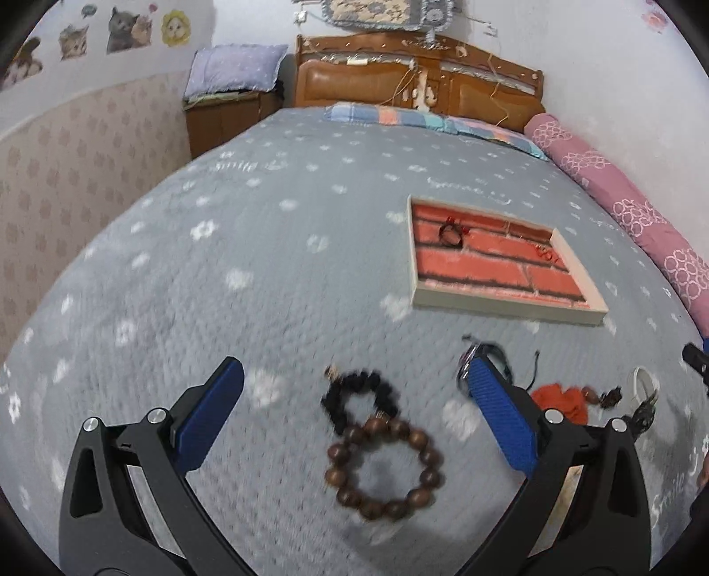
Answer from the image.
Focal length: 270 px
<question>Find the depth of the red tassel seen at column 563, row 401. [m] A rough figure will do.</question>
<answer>0.19 m</answer>
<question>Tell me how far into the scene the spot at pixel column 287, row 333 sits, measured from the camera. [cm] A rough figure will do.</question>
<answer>28 cm</answer>
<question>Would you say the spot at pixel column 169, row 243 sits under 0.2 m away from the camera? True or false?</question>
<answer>false</answer>
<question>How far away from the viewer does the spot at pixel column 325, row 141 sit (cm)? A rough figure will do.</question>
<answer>88 cm</answer>
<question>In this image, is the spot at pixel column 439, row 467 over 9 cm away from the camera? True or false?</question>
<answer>true</answer>
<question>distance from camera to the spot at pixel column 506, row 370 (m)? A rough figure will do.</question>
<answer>0.26 m</answer>
